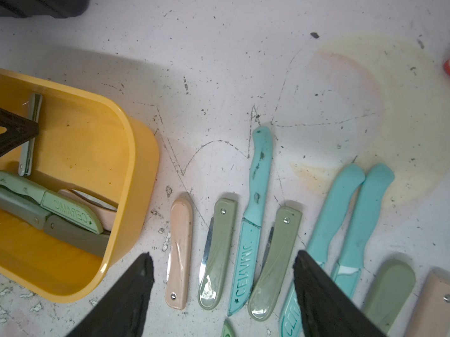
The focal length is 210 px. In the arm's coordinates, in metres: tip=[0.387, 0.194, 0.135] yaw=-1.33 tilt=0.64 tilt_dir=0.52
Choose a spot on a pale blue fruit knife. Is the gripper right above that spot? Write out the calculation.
Pale blue fruit knife: pixel (262, 135)
Spot straight below the gripper: (245, 219)
Error right in the picture ≈ 0.018 m
Error up in the picture ≈ 0.074 m
Picture right, in the arm's axes = (cos(yaw), sin(yaw)) = (cos(-1.33), sin(-1.33)) = (0.238, -0.971)
Picture up, in the arm's axes = (-sin(yaw), cos(yaw)) = (0.971, 0.238)
Move = error right × picture right + error up × picture up = 0.018 × (0.238, -0.971) + 0.074 × (0.971, 0.238) = (0.076, 0.000) m
New position = tip + move = (0.387, 0.194) + (0.076, 0.000) = (0.463, 0.194) m
Distance to move = √(0.076² + 0.000²) = 0.076 m
Lined up (within 0.02 m)? 0.076 ≥ 0.02, so no
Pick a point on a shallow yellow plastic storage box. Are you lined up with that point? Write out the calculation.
Shallow yellow plastic storage box: pixel (96, 150)
Spot straight below the gripper: (245, 219)
Error right in the picture ≈ -0.173 m
Error up in the picture ≈ 0.066 m
Picture right, in the arm's axes = (cos(yaw), sin(yaw)) = (cos(-1.33), sin(-1.33)) = (0.238, -0.971)
Picture up, in the arm's axes = (-sin(yaw), cos(yaw)) = (0.971, 0.238)
Move = error right × picture right + error up × picture up = -0.173 × (0.238, -0.971) + 0.066 × (0.971, 0.238) = (0.023, 0.184) m
New position = tip + move = (0.387, 0.194) + (0.023, 0.184) = (0.410, 0.378) m
Distance to move = √(0.023² + 0.184²) = 0.185 m
Lined up (within 0.02 m)? 0.185 ≥ 0.02, so no
